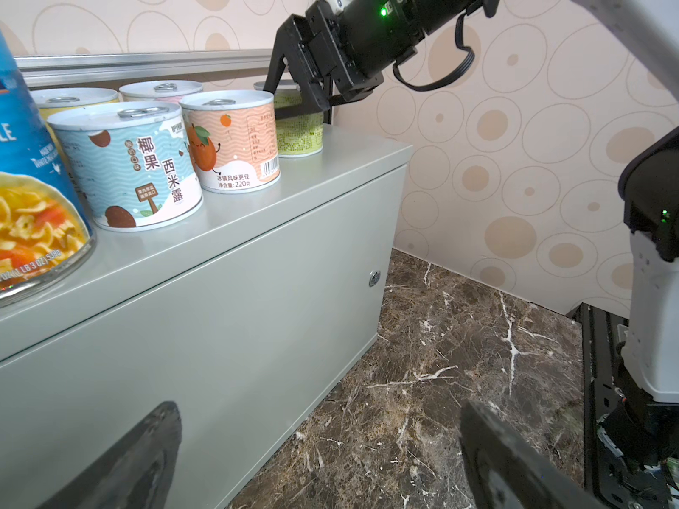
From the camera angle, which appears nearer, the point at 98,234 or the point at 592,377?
the point at 98,234

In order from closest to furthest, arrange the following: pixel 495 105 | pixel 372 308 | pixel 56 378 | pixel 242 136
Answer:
pixel 56 378
pixel 242 136
pixel 372 308
pixel 495 105

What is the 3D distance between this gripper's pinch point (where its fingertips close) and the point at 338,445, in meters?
0.380

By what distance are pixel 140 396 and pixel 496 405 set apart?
50.5 centimetres

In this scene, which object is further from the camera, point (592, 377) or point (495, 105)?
point (495, 105)

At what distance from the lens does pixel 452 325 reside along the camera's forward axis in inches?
23.86

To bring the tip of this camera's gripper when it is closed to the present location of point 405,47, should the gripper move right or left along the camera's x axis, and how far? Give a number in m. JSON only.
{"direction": "right", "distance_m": 0.061}

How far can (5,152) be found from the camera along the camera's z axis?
0.109 meters

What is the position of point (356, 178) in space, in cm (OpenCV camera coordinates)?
(1.6, -7.4, 29.9)

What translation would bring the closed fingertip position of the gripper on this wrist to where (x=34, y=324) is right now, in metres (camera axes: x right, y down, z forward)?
(-0.141, -0.019, 0.034)

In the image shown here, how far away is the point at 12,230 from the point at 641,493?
66.6 cm

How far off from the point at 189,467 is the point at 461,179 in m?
0.731

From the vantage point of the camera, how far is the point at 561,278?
0.693 m

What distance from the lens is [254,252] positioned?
8.84 inches

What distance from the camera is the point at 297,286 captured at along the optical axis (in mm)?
290

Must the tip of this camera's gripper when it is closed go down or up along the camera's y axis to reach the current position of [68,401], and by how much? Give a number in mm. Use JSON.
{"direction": "down", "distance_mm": 29}

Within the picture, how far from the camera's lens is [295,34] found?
22.2 centimetres

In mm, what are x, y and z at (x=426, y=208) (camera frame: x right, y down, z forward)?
(237, -120, 799)

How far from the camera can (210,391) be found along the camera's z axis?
246 millimetres

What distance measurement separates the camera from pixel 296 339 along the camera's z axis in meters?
0.329

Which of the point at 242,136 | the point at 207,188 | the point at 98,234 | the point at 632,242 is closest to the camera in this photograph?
the point at 98,234

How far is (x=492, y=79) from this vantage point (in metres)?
0.607

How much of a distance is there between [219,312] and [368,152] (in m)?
0.230

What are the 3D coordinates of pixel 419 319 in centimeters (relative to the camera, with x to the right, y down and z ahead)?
(16.8, 12.8, 61.4)

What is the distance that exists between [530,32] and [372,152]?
468 mm

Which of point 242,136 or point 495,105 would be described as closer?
point 242,136

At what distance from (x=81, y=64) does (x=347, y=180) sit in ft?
1.284
